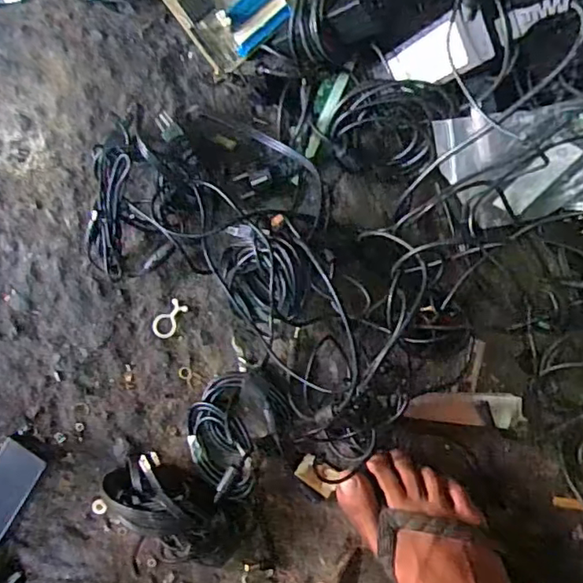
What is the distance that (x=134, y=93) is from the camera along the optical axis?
1.922ft

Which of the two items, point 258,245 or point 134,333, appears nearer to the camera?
point 258,245

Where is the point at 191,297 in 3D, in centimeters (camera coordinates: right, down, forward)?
(-9.8, 0.6, 55.5)

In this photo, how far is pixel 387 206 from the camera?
1.863 ft

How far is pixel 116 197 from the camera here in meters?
0.53

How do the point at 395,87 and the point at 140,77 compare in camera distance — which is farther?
the point at 140,77

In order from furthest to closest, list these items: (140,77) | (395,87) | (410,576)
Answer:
1. (140,77)
2. (395,87)
3. (410,576)

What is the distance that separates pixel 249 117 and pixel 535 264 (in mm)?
304

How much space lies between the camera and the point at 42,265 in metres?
0.55

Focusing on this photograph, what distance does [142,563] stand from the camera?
51.0 centimetres

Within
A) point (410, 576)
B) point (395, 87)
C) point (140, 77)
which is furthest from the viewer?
point (140, 77)

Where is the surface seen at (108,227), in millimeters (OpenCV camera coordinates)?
(-174, -60, 533)

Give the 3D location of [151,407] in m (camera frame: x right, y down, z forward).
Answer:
(-0.137, 0.112, 0.544)

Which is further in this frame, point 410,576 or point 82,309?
point 82,309

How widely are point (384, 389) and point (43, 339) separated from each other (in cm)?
33.1

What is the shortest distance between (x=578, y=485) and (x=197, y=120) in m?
0.49

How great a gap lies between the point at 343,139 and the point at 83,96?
270 millimetres

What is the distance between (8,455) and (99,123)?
1.118 feet

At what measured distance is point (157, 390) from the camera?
21.54 inches

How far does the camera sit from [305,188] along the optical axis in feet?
1.87

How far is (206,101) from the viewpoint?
0.58m

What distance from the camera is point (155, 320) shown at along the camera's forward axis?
55.3cm

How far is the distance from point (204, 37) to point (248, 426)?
15.07 inches
